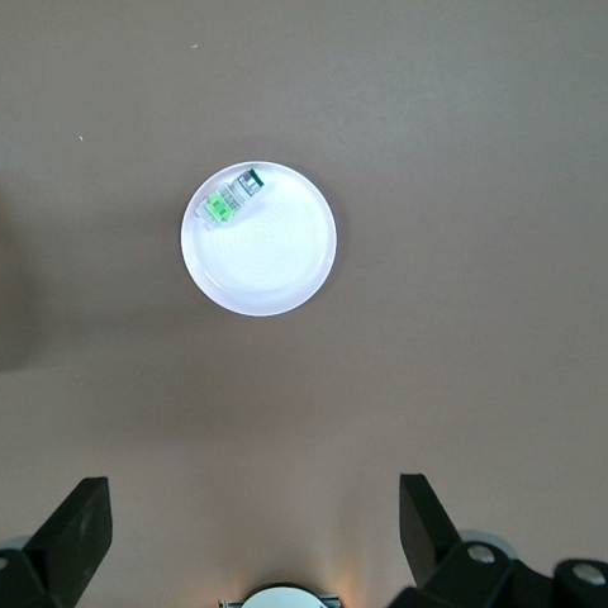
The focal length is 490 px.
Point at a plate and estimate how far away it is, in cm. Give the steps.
Pixel: (261, 265)
Endpoints: (203, 183), (313, 294)
Apparent span = sqrt((313 - 203)^2 + (294 - 183)^2) = 156 px
Actual span: about 18.4 cm
Depth = focal length * actual span / apparent span = 490 * 18.4 / 156 = 57.8 cm
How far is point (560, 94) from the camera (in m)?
0.55
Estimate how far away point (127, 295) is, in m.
0.62
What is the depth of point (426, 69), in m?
0.54
